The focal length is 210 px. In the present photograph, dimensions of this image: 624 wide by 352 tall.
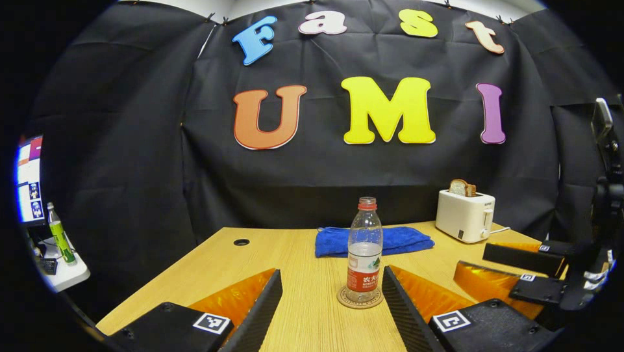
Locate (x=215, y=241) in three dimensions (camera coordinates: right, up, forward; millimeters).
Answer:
(-318, -230, 590)

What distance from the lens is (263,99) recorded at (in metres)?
0.721

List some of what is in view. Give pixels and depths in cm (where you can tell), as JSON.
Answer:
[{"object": "green bottle", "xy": [58, 234]}, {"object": "clear water bottle", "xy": [365, 250]}, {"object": "round coaster", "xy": [360, 300], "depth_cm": 28.4}]

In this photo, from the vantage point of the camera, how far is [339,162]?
0.675 m

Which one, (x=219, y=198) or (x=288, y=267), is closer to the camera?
(x=288, y=267)

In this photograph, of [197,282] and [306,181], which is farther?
[306,181]

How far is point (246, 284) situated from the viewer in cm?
11.4

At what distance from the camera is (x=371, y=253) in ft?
0.927

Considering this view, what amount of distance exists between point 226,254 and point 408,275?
51.1 cm

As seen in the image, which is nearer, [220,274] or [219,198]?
[220,274]

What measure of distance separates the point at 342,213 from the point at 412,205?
0.827 feet

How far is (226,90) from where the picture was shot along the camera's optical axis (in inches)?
29.41

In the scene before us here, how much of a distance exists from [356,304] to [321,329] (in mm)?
81

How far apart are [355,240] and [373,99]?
1.839ft

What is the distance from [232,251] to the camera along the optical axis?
0.518 m

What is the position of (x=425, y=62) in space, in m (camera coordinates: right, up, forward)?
(0.429, 0.521, 0.618)

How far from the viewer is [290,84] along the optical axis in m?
0.712

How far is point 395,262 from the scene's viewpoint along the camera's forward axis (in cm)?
42.4
